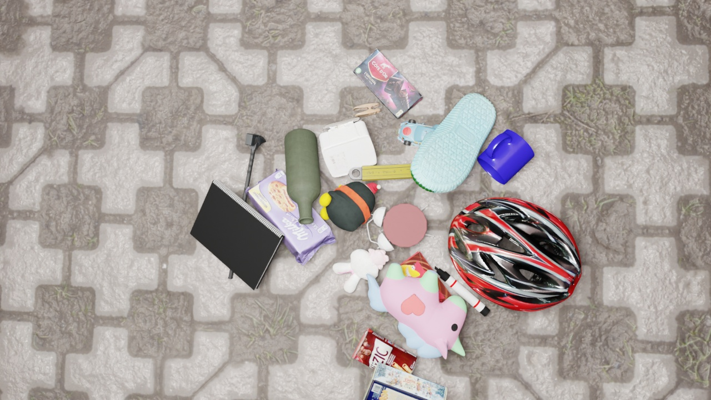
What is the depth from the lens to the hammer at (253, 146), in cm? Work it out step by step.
Opposite edges: (250, 133), (232, 277)
Actual span across the view ≈ 32.1 cm
Span in the image = √((250 - 232)² + (277 - 133)²) = 145 px
Focal length ≈ 510 px
Distance from the camera = focal length · actual span / span in the image = 510 · 32.1 / 145 = 112.9 cm
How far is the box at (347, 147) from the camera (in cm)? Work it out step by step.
Opposite edges: (329, 124), (348, 174)
Actual span across the view ≈ 11.7 cm
Span in the image = √((348 - 329)² + (174 - 124)²) = 53 px
Distance from the camera = focal length · actual span / span in the image = 510 · 11.7 / 53 = 112.6 cm
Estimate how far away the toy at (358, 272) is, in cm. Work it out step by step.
Opposite edges: (343, 286), (388, 257)
Actual span across the view ≈ 11.5 cm
Span in the image = √((388 - 343)² + (286 - 257)²) = 54 px
Distance from the camera = focal length · actual span / span in the image = 510 · 11.5 / 54 = 108.6 cm
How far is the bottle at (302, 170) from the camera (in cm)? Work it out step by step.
Opposite edges: (299, 128), (306, 224)
Actual span across the view ≈ 20.1 cm
Span in the image = √((306 - 299)² + (224 - 128)²) = 96 px
Distance from the camera = focal length · actual span / span in the image = 510 · 20.1 / 96 = 106.8 cm
